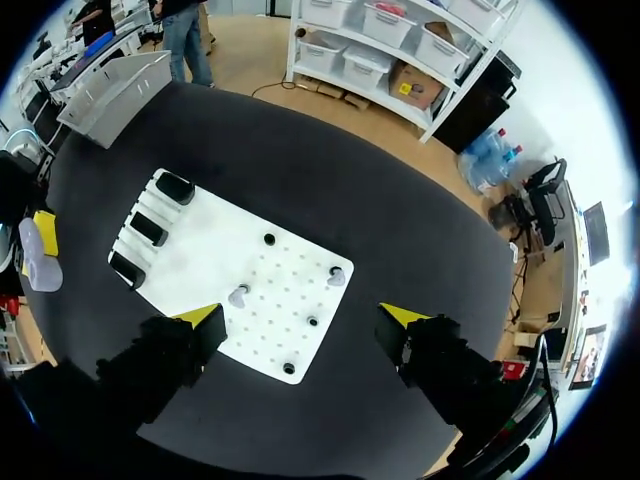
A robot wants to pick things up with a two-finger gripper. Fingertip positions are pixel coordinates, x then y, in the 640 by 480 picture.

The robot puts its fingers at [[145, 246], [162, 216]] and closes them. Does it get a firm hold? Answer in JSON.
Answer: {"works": true}

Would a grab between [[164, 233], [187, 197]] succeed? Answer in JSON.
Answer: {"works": false, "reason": "finger_hits_object"}

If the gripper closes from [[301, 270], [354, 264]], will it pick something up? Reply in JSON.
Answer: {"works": false, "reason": "slips"}

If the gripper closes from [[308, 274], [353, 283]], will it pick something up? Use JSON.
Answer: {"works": true}

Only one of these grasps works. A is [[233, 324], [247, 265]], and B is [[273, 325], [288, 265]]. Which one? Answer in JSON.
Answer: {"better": "A", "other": "misses"}

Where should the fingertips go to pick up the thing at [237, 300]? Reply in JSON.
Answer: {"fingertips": [[224, 291], [258, 298]]}

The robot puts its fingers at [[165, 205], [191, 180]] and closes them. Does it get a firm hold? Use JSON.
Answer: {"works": true}

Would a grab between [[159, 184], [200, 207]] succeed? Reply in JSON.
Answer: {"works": true}

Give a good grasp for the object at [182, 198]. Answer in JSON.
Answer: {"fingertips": [[168, 208], [190, 177]]}

